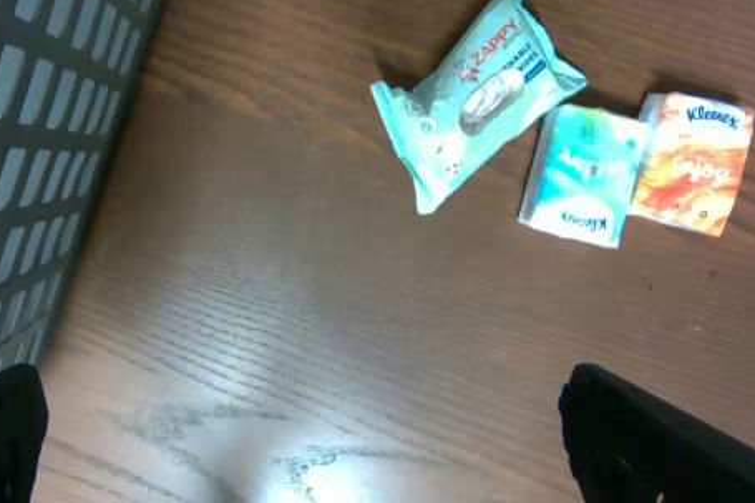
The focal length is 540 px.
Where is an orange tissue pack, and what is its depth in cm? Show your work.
Location: (697, 155)
Edge pixels: (671, 224), (703, 98)
Span in the image = √((703 - 671)² + (224 - 98)²) = 130 px
True span ≈ 7.1 cm
Distance = focal length · true span / span in the image = 540 · 7.1 / 130 = 29.5 cm
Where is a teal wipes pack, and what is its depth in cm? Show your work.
Location: (501, 80)
Edge pixels: (397, 152), (552, 41)
Span in the image = √((552 - 397)² + (152 - 41)²) = 191 px
True span ≈ 10.4 cm
Distance = focal length · true span / span in the image = 540 · 10.4 / 191 = 29.4 cm
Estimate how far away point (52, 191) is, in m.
0.263
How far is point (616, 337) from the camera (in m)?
0.333
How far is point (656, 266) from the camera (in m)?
0.330
